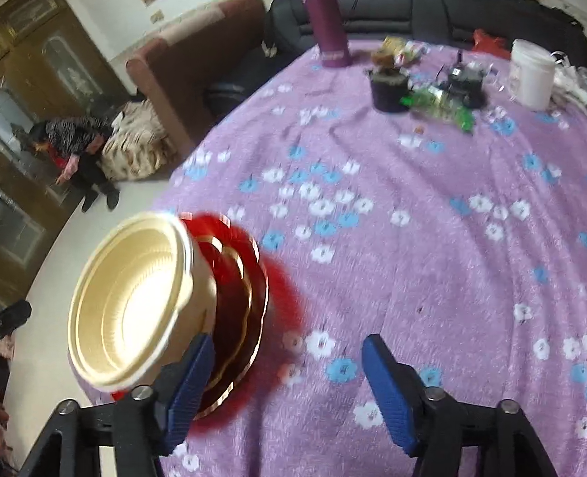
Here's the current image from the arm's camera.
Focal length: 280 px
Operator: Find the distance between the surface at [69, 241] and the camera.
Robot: 193 cm.
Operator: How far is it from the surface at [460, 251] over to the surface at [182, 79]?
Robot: 137 cm.
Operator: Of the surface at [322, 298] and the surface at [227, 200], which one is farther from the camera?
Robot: The surface at [227, 200].
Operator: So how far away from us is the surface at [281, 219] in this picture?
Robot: 29 cm.
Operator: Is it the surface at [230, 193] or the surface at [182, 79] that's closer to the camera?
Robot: The surface at [230, 193].
